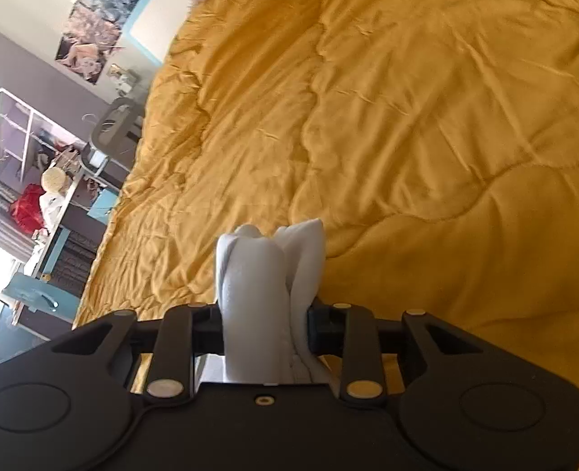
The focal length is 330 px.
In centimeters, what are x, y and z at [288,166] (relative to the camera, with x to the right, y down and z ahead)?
(-0.1, -8.4, 40.8)

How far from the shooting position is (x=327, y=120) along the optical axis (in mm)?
397

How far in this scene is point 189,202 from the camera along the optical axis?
60.3 centimetres

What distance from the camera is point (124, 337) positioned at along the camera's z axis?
7.3cm

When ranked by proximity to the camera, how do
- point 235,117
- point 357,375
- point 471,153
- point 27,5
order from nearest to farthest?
point 357,375 → point 471,153 → point 235,117 → point 27,5

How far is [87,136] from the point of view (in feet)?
4.381

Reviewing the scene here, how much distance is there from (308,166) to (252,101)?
0.296 metres

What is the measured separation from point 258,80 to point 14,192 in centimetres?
228.1

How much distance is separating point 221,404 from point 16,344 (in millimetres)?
2487

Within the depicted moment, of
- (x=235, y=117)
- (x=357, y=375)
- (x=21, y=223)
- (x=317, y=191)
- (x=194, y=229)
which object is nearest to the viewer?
(x=357, y=375)

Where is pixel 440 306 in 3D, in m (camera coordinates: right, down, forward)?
(0.099, 0.047, 0.201)

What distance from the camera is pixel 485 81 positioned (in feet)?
0.776

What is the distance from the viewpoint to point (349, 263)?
27.6 cm

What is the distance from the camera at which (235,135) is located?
1.900 feet

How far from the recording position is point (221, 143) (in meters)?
0.609

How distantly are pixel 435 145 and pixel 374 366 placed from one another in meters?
0.242

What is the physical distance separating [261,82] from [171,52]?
40.4cm

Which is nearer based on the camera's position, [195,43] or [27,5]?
[195,43]

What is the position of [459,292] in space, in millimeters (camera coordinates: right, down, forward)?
(110, 38, 195)

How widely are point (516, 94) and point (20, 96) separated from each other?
178.2 centimetres

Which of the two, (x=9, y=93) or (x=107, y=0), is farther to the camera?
(x=9, y=93)

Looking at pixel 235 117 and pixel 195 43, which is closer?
pixel 235 117

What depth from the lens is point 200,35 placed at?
2.384 feet
